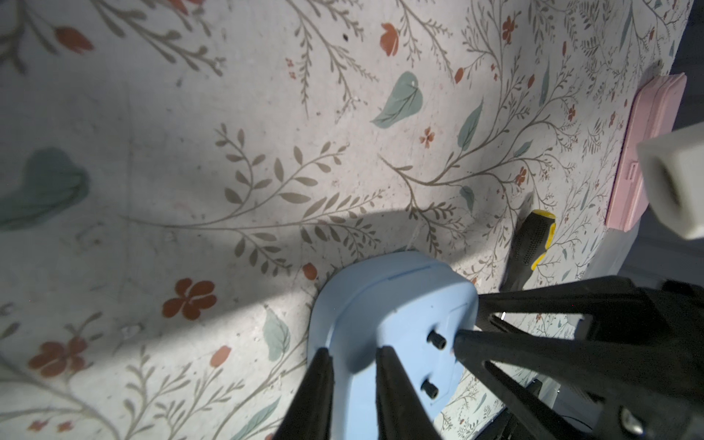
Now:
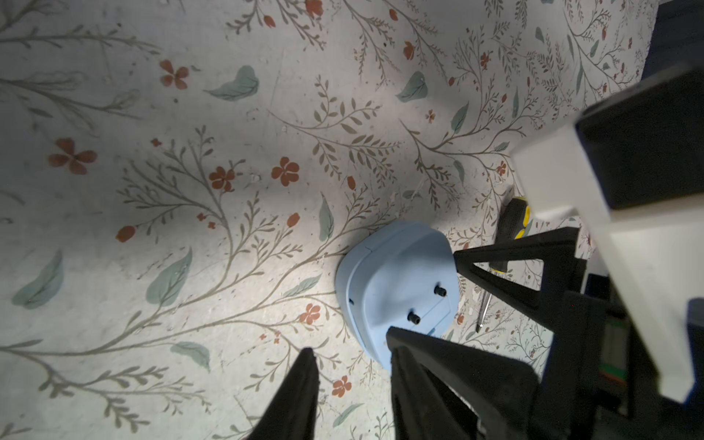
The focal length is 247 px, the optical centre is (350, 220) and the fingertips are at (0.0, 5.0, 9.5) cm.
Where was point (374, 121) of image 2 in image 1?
[338, 172]
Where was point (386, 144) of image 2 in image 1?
[361, 200]
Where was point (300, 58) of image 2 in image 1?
[173, 103]
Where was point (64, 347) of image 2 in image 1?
out of view
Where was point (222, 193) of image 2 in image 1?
[70, 377]
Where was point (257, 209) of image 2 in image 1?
[149, 370]
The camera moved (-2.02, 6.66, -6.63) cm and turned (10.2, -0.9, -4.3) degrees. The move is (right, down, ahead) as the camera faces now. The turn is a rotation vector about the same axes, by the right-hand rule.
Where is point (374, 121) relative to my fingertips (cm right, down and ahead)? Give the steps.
In image 1: (338, 172)
Lens distortion: small
With the camera's turn undone = (338, 172) rotated by (-10.2, 0.9, 4.3) degrees = (344, 216)
Shift in y = 216 − 121 = 95 px
Pixels from centre = 216 − 220 = -4 px
Depth = (focal length × move down − pixels from centre × move ahead) / shift = (247 × 6.66 − (-4) × (-6.63)) / 95 = (1645.02 − 26.52) / 95 = 1618.5 / 95 = 17.0 cm
Right of the camera ≈ 1.6 cm
Down from the camera ≈ -6.4 cm
From the fingertips = (right, down, depth) − fingertips = (1.6, -6.4, 17.0) − (0.0, 5.0, 9.5) = (1.6, -11.4, 7.5) cm
Would the fingertips close on that exact spot? no
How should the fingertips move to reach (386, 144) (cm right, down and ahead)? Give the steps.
In image 1: (361, 200)
Lens distortion: small
With the camera's turn undone = (361, 200) rotated by (-10.2, 0.9, 4.3) degrees = (365, 245)
Shift in y = 245 − 144 = 101 px
Pixels from centre = 245 − 220 = 25 px
Depth = (focal length × move down − pixels from centre × move ahead) / shift = (247 × 6.66 − 25 × (-6.63)) / 101 = (1645.02 − (-165.75)) / 101 = 1810.77 / 101 = 17.9 cm
Right of the camera ≈ 2.6 cm
Down from the camera ≈ -5.2 cm
From the fingertips = (right, down, depth) − fingertips = (2.6, -5.2, 17.9) − (0.0, 5.0, 9.5) = (2.6, -10.2, 8.4) cm
Would the fingertips close on that exact spot? no
